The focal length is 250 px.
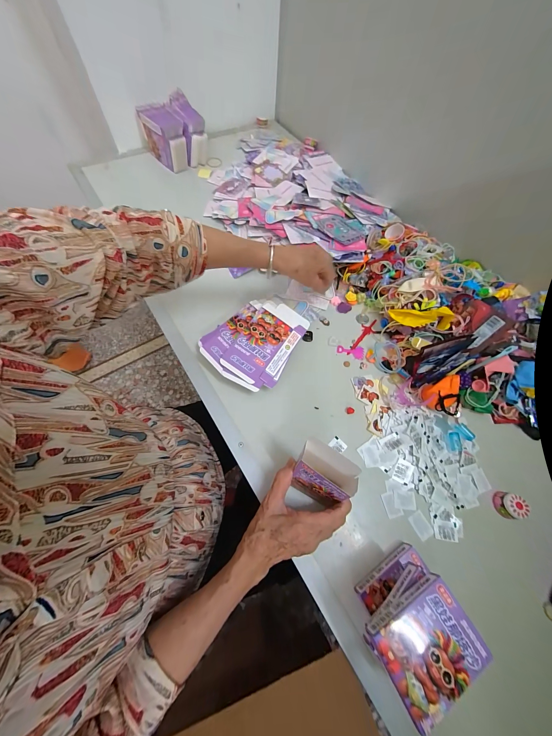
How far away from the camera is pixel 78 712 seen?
180 millimetres

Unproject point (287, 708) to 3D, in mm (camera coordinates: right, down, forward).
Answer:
(11, 320, 232)

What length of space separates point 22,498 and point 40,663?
112mm

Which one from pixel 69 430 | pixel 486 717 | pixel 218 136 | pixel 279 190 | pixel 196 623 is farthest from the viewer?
pixel 218 136

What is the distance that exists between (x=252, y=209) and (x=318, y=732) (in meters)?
0.769

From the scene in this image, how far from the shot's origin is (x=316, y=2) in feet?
0.863

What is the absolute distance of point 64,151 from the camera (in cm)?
72.0

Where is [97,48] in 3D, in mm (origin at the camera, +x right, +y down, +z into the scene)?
(-431, -772, 595)

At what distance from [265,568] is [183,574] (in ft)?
0.409

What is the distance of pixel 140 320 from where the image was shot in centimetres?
119.2

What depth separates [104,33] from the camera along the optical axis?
566mm

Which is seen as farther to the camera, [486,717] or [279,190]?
[279,190]

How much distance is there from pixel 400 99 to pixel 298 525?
640 mm

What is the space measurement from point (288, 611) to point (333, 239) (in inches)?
41.02

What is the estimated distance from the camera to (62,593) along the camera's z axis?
0.170 m

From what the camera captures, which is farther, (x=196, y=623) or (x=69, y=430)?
(x=196, y=623)

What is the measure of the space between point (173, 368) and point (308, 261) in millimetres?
909

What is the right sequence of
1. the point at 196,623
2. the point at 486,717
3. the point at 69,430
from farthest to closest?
the point at 486,717 → the point at 196,623 → the point at 69,430

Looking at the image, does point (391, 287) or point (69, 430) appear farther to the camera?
point (391, 287)

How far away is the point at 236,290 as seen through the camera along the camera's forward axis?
0.498m

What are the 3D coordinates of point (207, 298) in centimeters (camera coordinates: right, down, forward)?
(-13.3, -13.6, 48.1)

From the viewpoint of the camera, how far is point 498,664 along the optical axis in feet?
1.153

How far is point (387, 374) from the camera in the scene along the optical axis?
0.441m
